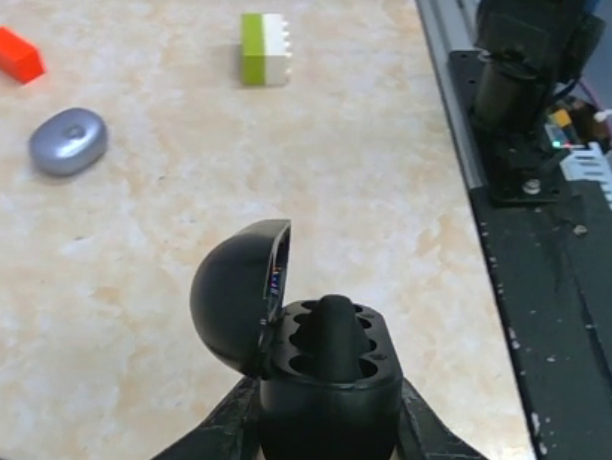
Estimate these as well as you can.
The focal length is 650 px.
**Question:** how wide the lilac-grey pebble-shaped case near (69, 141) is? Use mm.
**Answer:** approx. 62 mm

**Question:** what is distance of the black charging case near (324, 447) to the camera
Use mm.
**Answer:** approx. 100 mm

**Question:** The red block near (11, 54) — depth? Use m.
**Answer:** approx. 0.555 m

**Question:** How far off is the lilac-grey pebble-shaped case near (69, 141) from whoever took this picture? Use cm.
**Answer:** approx. 49.7 cm

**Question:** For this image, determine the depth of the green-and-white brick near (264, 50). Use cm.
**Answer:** approx. 57.0 cm

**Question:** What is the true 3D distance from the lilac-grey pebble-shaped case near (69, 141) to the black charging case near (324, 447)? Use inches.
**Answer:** approx. 18.5 in

